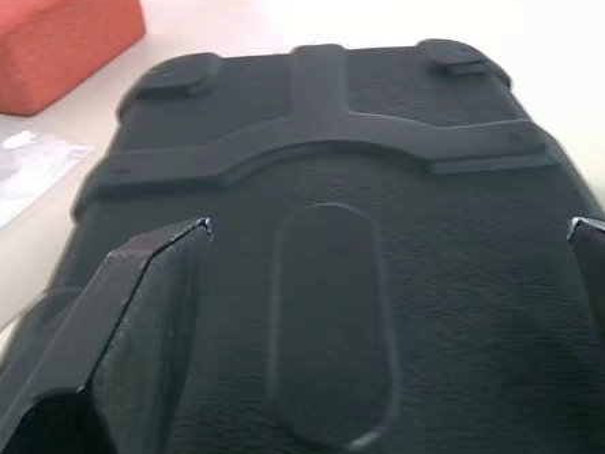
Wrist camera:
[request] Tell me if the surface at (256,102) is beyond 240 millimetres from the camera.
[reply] no
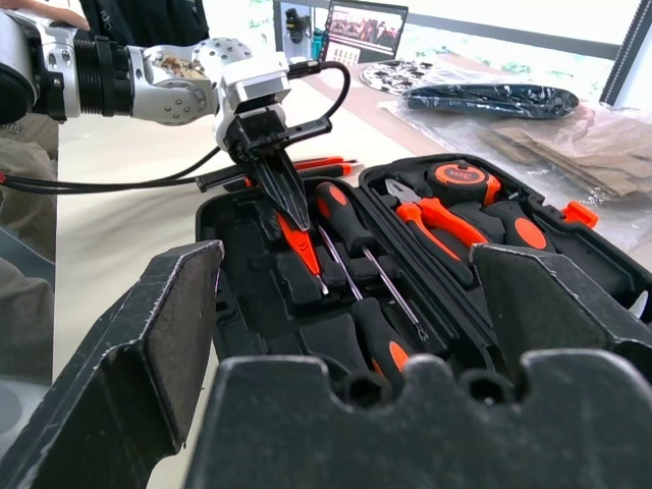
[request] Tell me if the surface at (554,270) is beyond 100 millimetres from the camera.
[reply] no
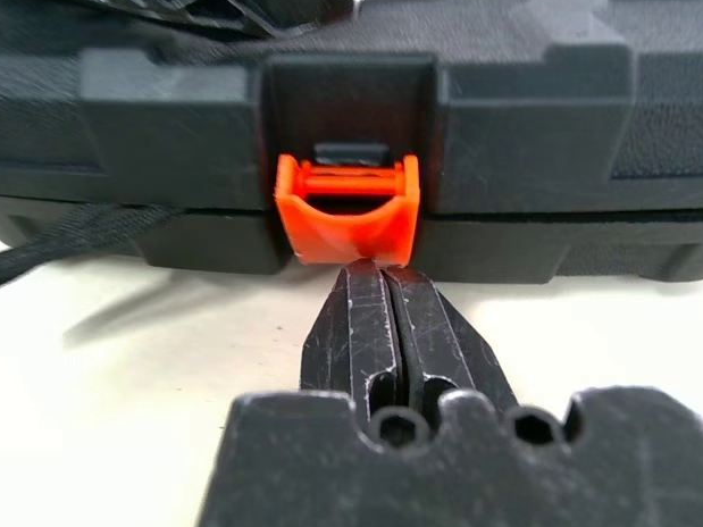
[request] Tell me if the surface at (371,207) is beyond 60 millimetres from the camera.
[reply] yes
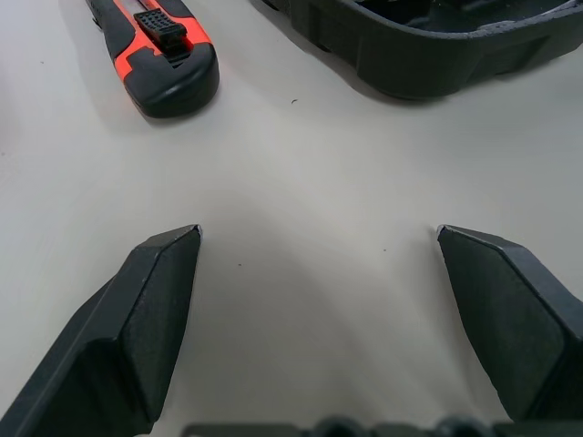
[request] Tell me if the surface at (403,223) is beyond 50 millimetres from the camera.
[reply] yes
